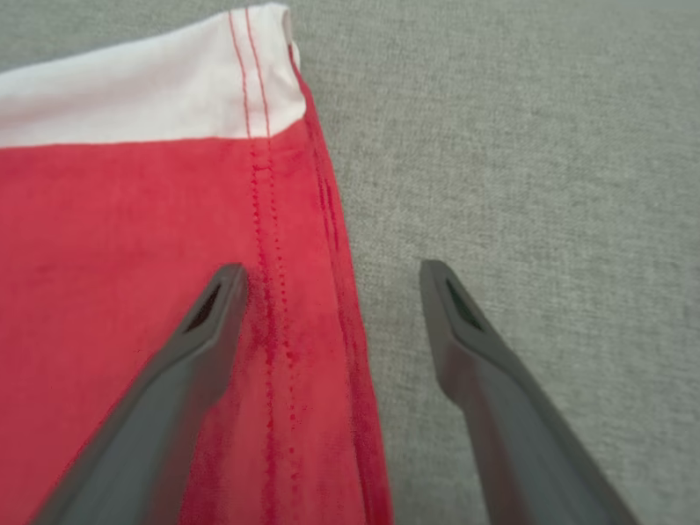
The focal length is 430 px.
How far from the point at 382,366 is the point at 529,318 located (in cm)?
4.0

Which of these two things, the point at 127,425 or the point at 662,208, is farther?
the point at 662,208

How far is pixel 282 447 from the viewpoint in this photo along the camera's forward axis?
94 mm

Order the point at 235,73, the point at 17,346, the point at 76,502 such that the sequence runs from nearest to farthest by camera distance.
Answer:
the point at 76,502 → the point at 17,346 → the point at 235,73

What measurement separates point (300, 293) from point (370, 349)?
0.072ft

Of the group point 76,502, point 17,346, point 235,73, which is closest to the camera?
point 76,502

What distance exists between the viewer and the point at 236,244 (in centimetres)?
11.1

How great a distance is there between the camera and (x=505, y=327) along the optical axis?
0.113 metres

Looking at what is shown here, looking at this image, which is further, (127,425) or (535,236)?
(535,236)

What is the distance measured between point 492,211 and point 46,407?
12.2cm

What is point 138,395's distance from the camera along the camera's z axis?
0.069 metres

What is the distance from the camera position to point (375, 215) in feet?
0.400

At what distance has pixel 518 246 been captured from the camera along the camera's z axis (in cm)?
12.2

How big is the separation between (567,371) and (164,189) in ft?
0.371

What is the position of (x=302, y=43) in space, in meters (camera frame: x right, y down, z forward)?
(-0.016, -0.077, 0.147)

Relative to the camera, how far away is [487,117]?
0.456 ft

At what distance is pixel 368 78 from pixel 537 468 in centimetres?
12.0

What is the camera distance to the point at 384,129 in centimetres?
13.4

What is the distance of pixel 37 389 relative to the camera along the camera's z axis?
3.69 inches

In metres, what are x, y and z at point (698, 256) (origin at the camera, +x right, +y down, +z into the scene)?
(0.097, -0.002, 0.125)

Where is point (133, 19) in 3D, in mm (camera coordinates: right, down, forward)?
(-78, -88, 146)

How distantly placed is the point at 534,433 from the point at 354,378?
0.043 metres
